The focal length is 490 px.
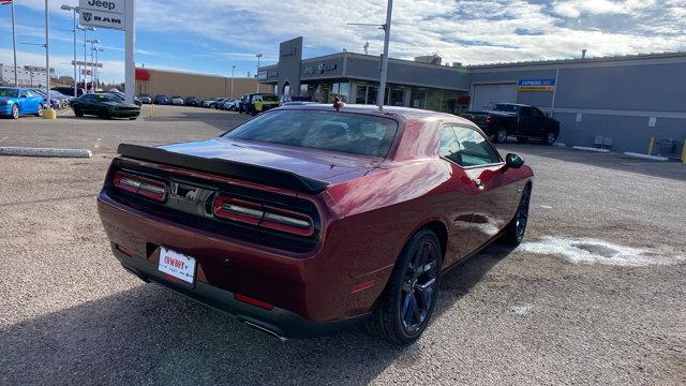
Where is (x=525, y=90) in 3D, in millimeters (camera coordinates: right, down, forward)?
(11161, -6252, 29781)

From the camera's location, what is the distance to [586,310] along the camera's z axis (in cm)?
392

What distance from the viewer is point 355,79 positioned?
34438 mm

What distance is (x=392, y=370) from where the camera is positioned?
2840 mm

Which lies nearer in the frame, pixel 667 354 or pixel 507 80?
pixel 667 354

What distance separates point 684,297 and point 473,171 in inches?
91.4

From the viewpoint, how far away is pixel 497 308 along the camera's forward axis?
382cm

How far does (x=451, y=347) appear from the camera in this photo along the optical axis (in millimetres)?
3152

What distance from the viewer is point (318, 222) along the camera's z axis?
7.53ft

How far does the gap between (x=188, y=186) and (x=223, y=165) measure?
29cm

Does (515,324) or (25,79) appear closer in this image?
(515,324)

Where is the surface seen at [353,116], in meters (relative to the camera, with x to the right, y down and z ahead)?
(0.08, -0.59, 3.74)

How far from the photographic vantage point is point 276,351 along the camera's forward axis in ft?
9.67

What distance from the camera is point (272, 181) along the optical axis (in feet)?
7.84

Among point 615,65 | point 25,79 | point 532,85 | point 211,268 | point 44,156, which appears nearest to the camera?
point 211,268

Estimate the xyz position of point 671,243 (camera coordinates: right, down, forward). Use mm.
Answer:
(4155, 644, 6168)

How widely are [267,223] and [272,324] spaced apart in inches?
19.6

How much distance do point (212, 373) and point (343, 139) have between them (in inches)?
68.8

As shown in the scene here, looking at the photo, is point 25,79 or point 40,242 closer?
point 40,242

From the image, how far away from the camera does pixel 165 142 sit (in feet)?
45.9

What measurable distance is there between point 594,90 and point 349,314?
27370 mm

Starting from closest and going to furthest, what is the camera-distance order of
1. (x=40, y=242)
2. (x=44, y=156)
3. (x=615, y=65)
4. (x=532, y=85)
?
(x=40, y=242)
(x=44, y=156)
(x=615, y=65)
(x=532, y=85)

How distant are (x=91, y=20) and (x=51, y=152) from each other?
20490 mm
